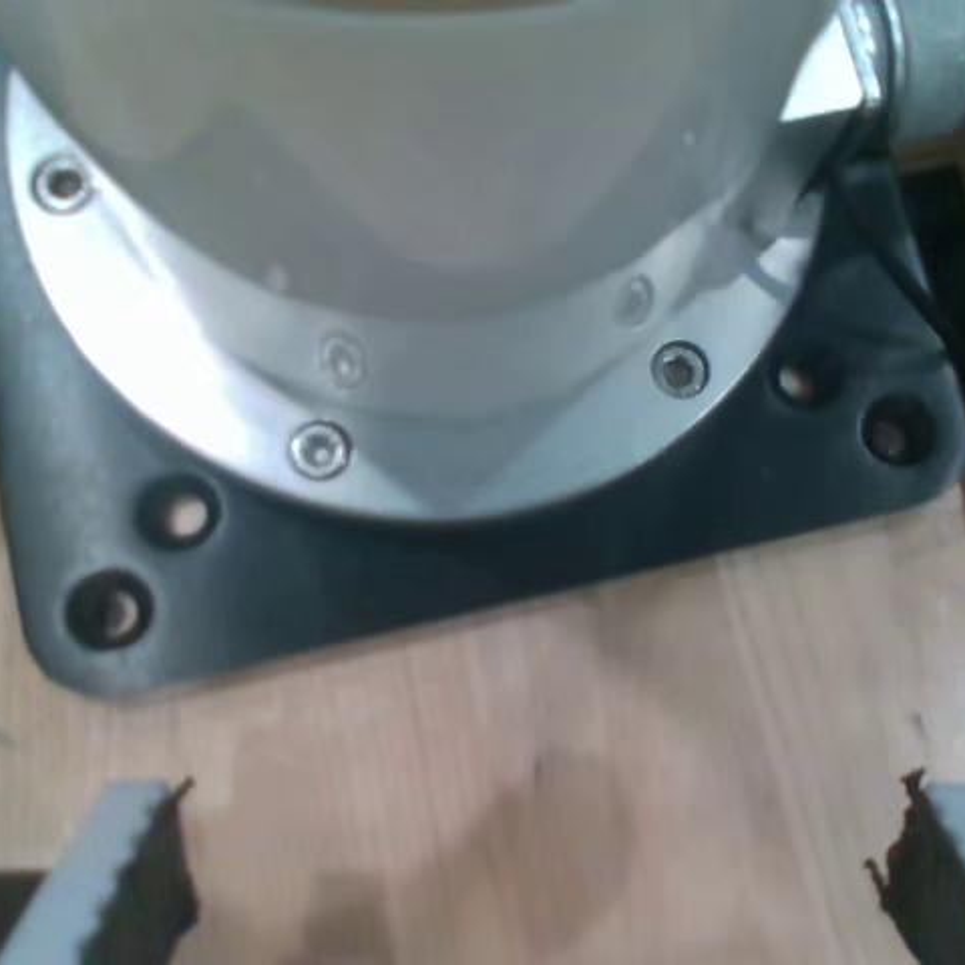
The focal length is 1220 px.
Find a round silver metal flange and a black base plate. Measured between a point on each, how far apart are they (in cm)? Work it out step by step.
Round silver metal flange: at (511, 413), depth ~ 17.5 cm
Black base plate: at (282, 582), depth ~ 17.9 cm
Difference in the image plane ~ 4.2 cm
Depth difference = 17.9 - 17.5 = 0.4 cm
Distance = sqrt(difference in the image plane**2 + depth difference**2) = sqrt(4.2**2 + 0.4**2) = 4.2 cm
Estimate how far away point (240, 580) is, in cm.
17.9
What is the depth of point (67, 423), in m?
0.179
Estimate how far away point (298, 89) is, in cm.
9.1
